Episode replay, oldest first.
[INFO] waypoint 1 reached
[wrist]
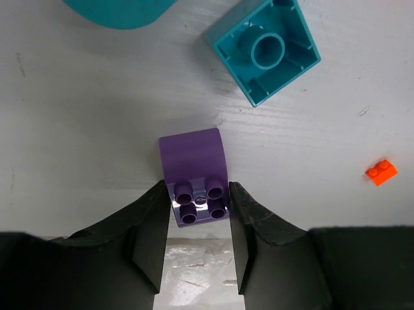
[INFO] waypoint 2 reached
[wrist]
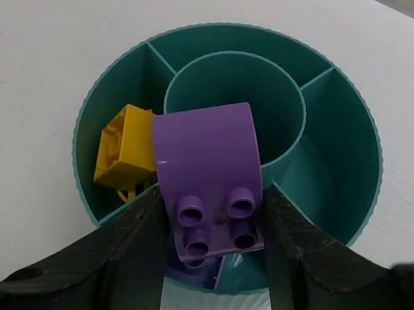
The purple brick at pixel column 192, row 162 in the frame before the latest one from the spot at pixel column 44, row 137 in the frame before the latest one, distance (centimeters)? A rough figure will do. 7
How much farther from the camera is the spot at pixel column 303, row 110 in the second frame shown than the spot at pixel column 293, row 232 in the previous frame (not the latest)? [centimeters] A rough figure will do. 11
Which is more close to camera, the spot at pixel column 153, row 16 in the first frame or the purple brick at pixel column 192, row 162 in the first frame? spot at pixel column 153, row 16 in the first frame
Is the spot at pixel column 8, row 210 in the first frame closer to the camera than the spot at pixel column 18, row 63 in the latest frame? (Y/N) Y
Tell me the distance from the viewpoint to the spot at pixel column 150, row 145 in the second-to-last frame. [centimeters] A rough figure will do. 13
